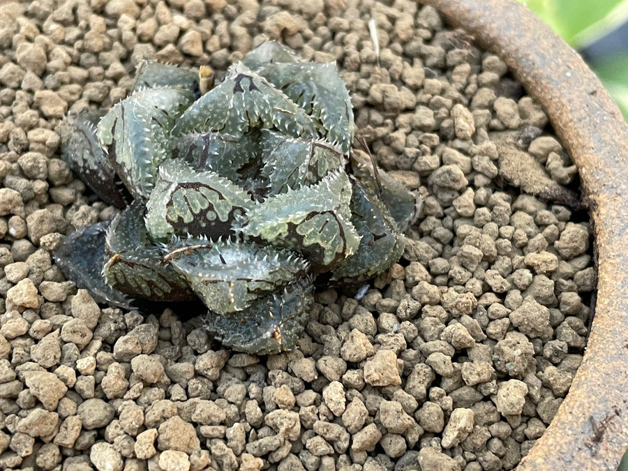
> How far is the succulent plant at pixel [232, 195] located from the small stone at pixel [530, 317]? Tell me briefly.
I get 5 centimetres.
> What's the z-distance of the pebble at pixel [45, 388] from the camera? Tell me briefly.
I'd say 13 centimetres.
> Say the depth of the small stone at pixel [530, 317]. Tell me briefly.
Maybe 15 centimetres.
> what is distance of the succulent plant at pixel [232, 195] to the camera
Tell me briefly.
Close to 13 centimetres.
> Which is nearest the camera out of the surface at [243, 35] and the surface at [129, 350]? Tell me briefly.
the surface at [129, 350]
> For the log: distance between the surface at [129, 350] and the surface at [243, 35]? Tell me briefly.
roughly 7 centimetres
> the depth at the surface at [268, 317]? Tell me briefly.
14 centimetres or so.
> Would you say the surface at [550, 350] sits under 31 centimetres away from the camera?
Yes.
